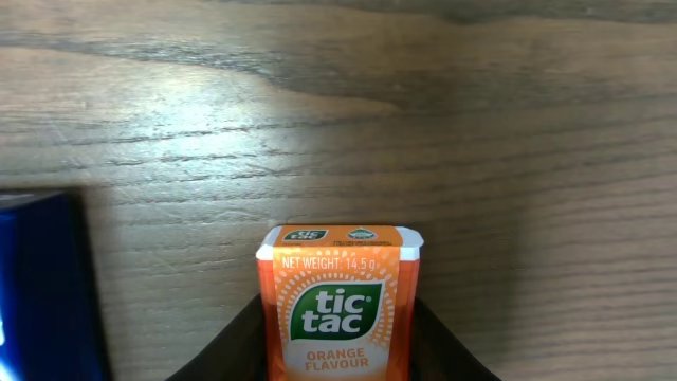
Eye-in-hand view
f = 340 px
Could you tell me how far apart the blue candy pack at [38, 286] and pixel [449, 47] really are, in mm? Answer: 115
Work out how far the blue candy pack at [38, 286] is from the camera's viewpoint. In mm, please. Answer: 79
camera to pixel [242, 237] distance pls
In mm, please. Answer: 94
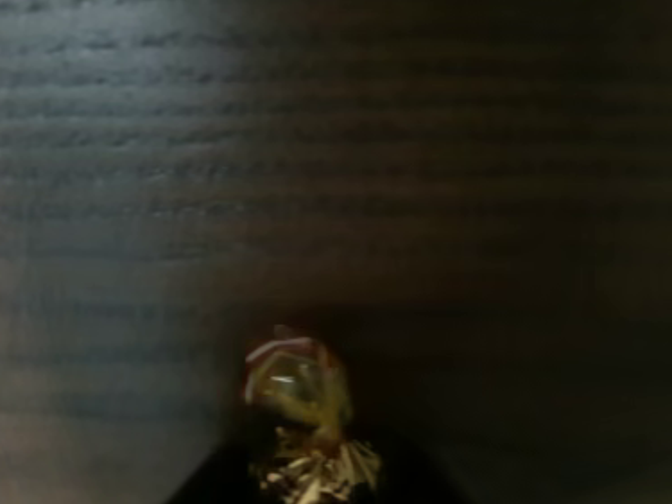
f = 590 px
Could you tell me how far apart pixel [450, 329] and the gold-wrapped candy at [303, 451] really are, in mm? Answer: 27
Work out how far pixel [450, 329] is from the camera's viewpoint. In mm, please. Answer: 86
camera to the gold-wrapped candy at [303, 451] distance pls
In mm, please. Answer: 81
